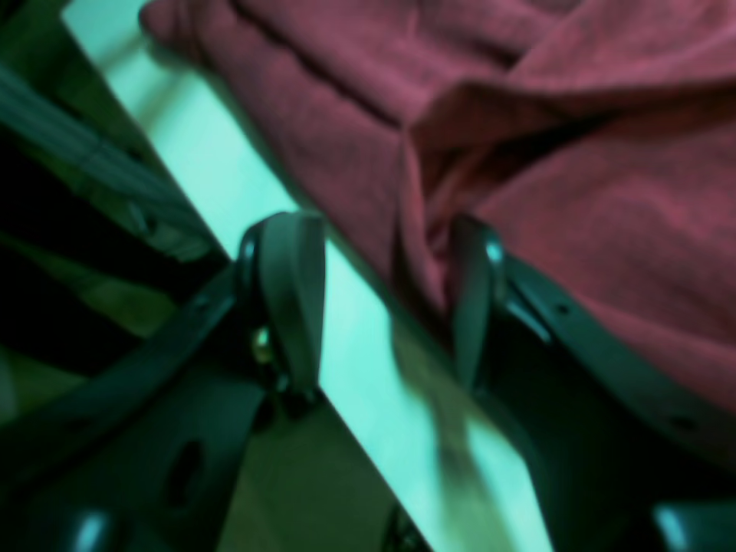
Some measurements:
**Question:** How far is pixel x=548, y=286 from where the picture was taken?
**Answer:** 8.3 cm

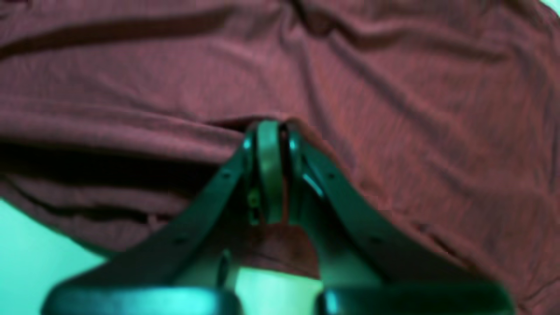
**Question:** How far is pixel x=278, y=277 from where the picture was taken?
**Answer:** 13.9 cm

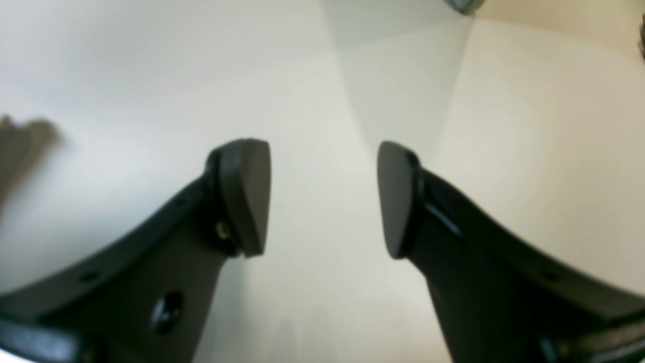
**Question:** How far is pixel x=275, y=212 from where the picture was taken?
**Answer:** 20.5 cm

